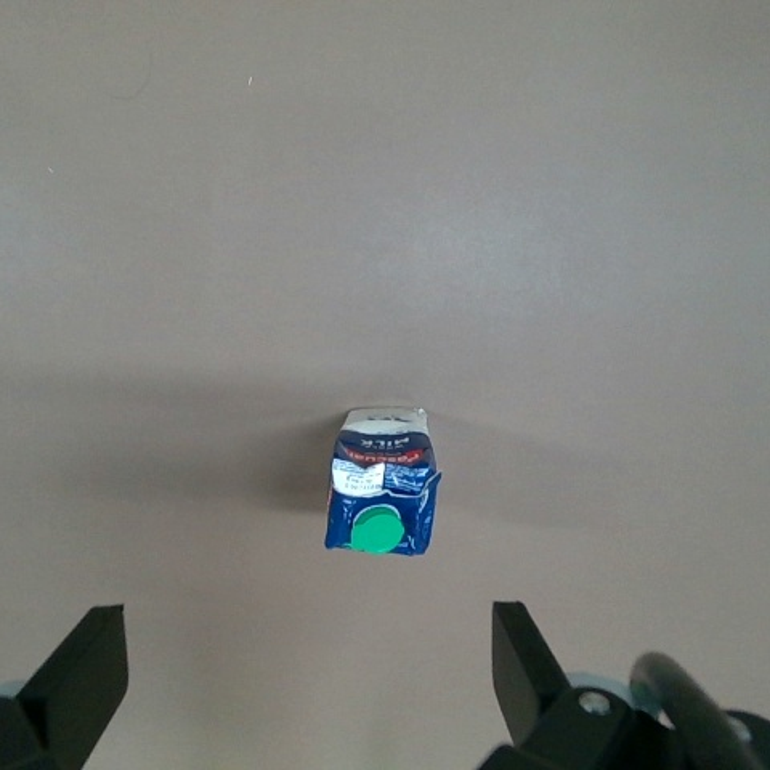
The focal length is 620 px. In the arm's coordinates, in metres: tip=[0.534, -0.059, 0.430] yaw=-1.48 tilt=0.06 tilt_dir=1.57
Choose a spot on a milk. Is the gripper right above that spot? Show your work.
Milk: at (384, 482)
Where the gripper would land: (361, 399)
Gap right in the picture ≈ 0.021 m
Gap up in the picture ≈ -0.028 m
Picture right, in the arm's axes = (cos(yaw), sin(yaw)) = (cos(-1.48), sin(-1.48)) = (0.091, -0.996)
Picture up, in the arm's axes = (-sin(yaw), cos(yaw)) = (0.996, 0.091)
Move = gap right * picture right + gap up * picture up = 0.021 * (0.091, -0.996) + (-0.028) * (0.996, 0.091) = (-0.026, -0.023) m
Target = tip + move = (0.534, -0.059) + (-0.026, -0.023) = (0.508, -0.082) m
Distance to move = sqrt((-0.026)^2 + (-0.023)^2) = 0.035 m
Lined up (within 0.02 m)? 0.035 >= 0.02, so no
